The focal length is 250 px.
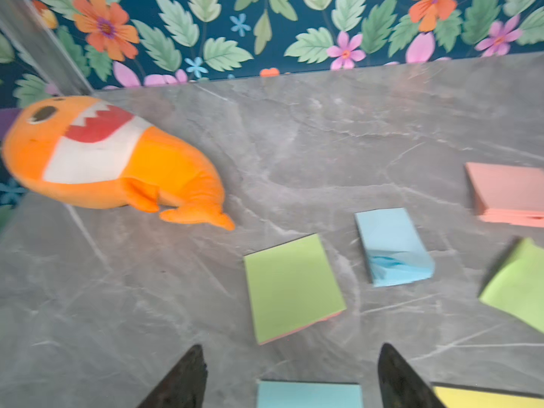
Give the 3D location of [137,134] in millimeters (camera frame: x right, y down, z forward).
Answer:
(-129, -63, 264)

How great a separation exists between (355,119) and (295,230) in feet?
0.598

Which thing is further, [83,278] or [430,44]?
[430,44]

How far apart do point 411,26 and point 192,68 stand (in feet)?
1.206

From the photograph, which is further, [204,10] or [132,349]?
[204,10]

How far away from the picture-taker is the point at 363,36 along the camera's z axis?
16.08 inches

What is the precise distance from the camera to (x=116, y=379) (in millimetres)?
209

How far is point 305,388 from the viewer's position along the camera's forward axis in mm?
182

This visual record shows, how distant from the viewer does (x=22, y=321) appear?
251mm

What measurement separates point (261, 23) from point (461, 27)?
0.319 metres

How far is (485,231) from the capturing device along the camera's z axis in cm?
22.8

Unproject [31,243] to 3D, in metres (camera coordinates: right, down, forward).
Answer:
(-0.259, 0.041, 0.301)

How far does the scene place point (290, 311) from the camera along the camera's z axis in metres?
0.212

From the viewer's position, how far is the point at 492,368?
169 millimetres

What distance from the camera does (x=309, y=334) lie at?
204mm

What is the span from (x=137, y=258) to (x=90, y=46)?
38.1 centimetres

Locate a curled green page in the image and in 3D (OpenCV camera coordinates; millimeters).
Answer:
(541,295), at (226, 72, 189)

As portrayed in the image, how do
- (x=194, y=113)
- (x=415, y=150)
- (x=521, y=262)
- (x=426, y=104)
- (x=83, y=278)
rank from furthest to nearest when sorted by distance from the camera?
(x=194, y=113) > (x=426, y=104) > (x=415, y=150) > (x=83, y=278) > (x=521, y=262)
